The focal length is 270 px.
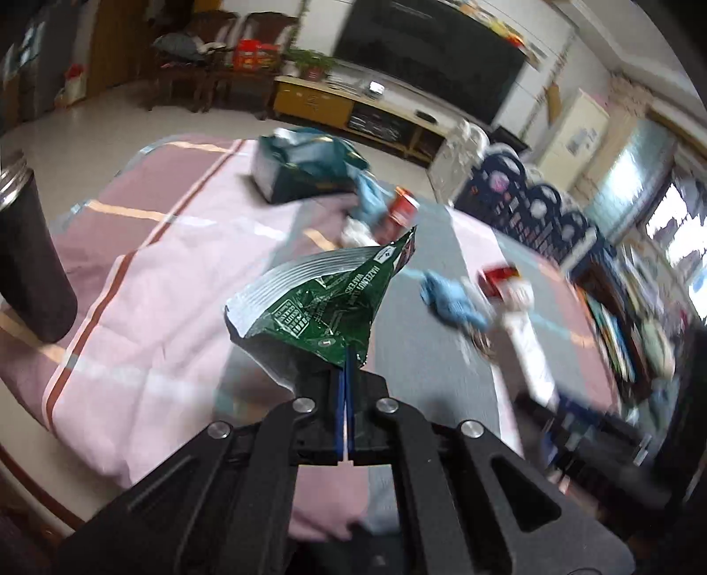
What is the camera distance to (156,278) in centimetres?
22.0

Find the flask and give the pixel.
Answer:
(26,247)

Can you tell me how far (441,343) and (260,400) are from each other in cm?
20.1

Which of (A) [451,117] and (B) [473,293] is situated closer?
(B) [473,293]

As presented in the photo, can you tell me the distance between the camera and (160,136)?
1.39 meters

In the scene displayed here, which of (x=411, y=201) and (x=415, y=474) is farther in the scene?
(x=411, y=201)

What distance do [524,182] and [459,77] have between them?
4.570 ft

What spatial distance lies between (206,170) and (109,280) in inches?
9.57

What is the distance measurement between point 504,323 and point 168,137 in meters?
0.61

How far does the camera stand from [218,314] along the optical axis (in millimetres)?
216

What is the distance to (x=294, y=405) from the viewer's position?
0.07 metres

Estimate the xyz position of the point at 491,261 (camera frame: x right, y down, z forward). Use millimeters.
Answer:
(282, -44, 459)

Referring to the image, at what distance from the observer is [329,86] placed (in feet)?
5.75

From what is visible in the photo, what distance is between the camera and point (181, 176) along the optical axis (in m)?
0.34

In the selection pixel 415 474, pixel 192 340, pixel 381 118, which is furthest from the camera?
pixel 381 118

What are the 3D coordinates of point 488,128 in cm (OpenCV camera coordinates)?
(149.0, -157.7, 213.1)

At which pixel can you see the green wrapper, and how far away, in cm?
(325, 304), 12.8 cm

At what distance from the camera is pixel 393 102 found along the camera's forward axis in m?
2.13

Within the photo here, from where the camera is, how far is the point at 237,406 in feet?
0.58
